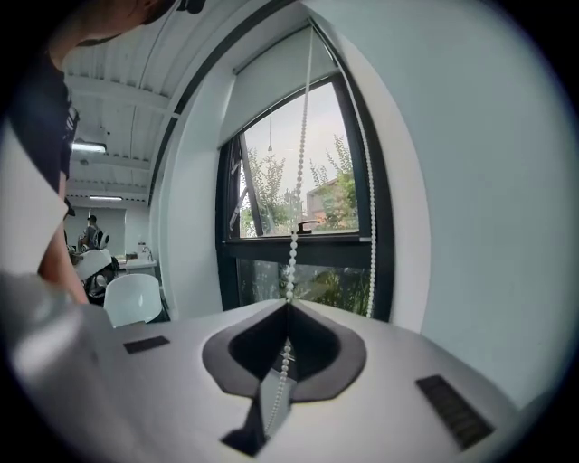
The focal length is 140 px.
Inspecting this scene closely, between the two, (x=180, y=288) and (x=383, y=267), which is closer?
(x=383, y=267)

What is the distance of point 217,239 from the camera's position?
27.71 inches

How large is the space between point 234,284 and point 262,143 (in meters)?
0.869

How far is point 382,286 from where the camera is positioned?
0.265m

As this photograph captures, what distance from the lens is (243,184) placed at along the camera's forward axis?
0.836 metres

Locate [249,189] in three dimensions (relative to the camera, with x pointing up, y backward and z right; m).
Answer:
(0.281, -0.843, -0.281)

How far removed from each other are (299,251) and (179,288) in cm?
61.4

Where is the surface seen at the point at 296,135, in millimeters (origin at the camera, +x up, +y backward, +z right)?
(495, -607, 19)

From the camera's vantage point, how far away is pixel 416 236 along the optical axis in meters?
0.225

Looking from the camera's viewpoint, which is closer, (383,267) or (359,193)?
(383,267)

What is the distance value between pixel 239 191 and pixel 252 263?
472 mm

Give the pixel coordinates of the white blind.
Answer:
(271, 77)

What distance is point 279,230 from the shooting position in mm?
768

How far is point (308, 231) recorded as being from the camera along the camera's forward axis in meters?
0.669

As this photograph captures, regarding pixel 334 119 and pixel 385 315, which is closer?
pixel 385 315

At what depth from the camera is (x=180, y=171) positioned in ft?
1.772

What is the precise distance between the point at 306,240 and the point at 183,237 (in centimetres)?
58.9

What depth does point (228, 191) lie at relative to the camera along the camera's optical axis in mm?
721
